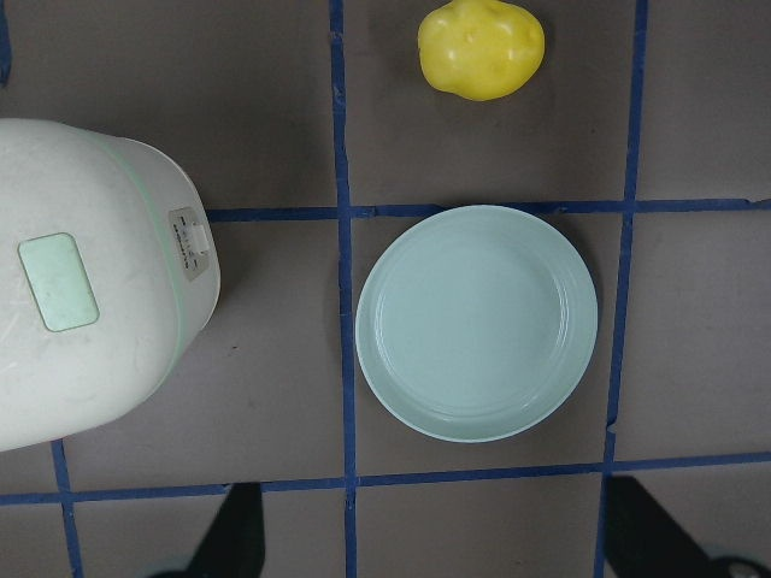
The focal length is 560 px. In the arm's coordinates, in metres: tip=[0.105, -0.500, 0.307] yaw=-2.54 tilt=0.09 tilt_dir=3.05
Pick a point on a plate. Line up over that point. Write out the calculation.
Plate: at (477, 312)
Spot straight below the gripper: (378, 306)
Error right in the picture ≈ 0.084 m
Error up in the picture ≈ -0.009 m
Picture right, in the arm's axes = (cos(yaw), sin(yaw)) = (cos(-2.54), sin(-2.54)) = (-0.824, -0.566)
Picture up, in the arm's axes = (-sin(yaw), cos(yaw)) = (0.566, -0.824)
Move = error right * picture right + error up * picture up = 0.084 * (-0.824, -0.566) + (-0.009) * (0.566, -0.824) = (-0.074, -0.040) m
Target = tip + move = (0.105, -0.500) + (-0.074, -0.040) = (0.031, -0.540) m
Length of the move = sqrt((-0.074)^2 + (-0.040)^2) = 0.084 m
Already lined up (within 0.02 m)? 0.084 >= 0.02, so no
